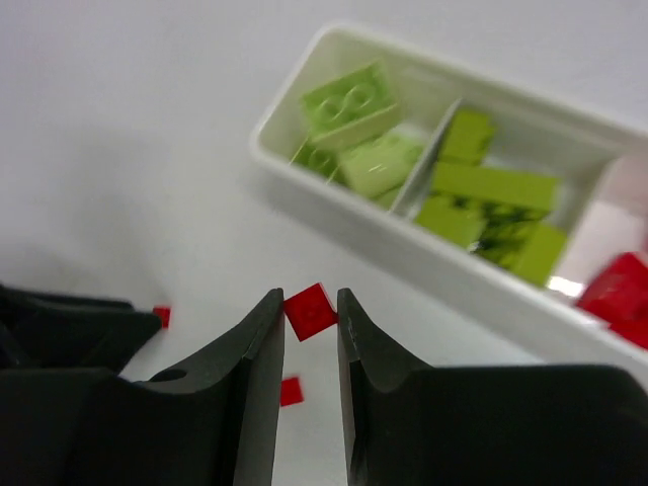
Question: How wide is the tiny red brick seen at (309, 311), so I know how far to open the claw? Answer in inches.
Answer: 0.6 inches.

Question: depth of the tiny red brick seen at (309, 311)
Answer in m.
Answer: 0.146 meters.

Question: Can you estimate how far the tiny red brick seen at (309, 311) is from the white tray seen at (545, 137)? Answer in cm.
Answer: 16.4 centimeters.

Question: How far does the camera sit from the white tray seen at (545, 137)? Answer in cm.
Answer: 21.4 centimeters.

